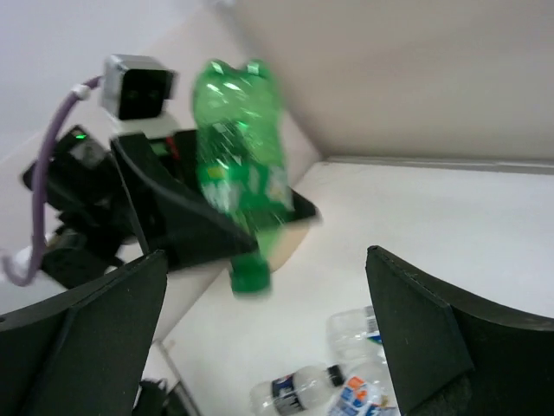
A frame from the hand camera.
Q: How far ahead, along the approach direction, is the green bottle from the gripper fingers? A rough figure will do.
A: 0.11 m.
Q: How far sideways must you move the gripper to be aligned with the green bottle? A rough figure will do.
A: Left by 0.02 m.
